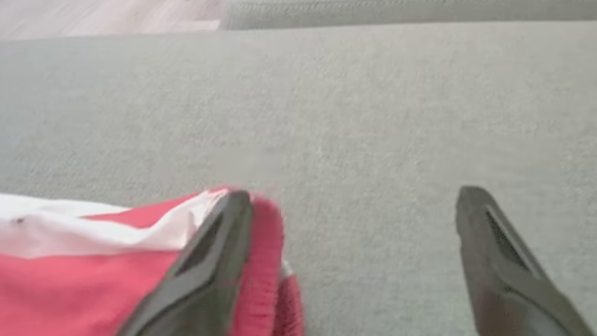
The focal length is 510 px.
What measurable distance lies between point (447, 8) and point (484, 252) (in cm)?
50.2

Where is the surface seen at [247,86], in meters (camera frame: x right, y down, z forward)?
(-0.035, -0.057, 0.358)

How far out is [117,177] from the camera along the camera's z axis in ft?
1.00

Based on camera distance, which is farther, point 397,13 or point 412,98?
point 397,13

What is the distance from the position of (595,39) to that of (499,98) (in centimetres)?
11.9

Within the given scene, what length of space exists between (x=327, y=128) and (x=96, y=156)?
14.3cm

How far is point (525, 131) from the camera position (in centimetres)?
27.8

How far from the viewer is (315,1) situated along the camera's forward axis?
0.57 metres

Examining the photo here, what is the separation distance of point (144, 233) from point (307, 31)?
0.26m

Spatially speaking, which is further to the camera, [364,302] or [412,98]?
[412,98]

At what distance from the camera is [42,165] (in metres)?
0.33

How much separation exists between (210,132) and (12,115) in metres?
0.16

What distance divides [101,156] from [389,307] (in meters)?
0.20

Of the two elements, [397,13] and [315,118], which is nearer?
[315,118]

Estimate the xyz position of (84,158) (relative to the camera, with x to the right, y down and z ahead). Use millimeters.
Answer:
(-130, -6, 324)

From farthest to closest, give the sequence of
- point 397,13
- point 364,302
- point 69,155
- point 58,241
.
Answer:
point 397,13 > point 69,155 > point 58,241 > point 364,302

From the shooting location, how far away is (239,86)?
360mm

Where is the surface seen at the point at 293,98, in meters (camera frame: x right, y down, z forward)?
(-0.003, -0.046, 0.337)

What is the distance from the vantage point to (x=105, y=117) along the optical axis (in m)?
0.36

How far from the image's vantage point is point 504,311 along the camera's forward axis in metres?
0.08

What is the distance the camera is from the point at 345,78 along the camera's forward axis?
34.8 centimetres

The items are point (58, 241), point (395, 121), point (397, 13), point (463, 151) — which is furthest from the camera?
point (397, 13)

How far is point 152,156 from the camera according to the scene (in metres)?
0.31
